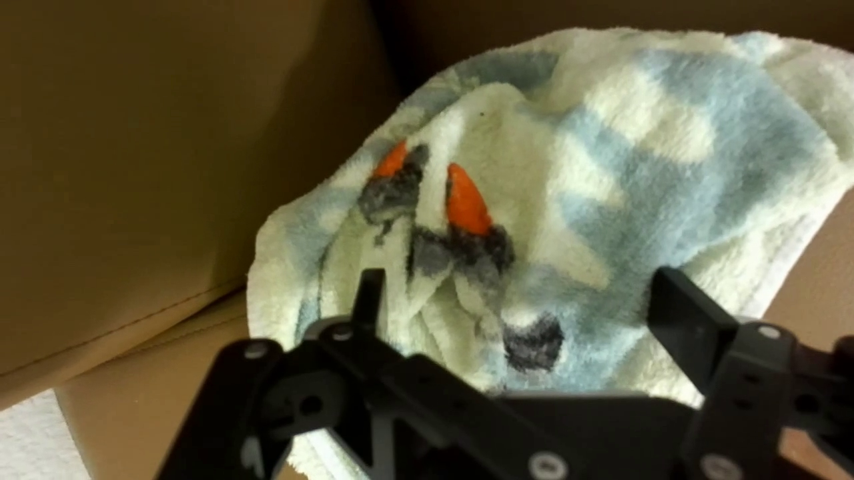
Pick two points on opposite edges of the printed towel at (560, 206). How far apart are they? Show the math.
Actual size ≈ 16.7 cm
Edges: (313, 188), (821, 225)
Size in the image = √((821 − 313)² + (225 − 188)²) = 509 px
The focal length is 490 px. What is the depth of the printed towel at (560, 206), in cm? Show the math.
Distance = focal length × actual size / size in the image = 490 × 16.7 / 509 = 16.1 cm
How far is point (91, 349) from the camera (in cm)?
17.7
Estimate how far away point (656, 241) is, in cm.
14.8
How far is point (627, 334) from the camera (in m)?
0.16
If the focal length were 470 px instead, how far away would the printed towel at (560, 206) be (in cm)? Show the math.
Distance = focal length × actual size / size in the image = 470 × 16.7 / 509 = 15.4 cm
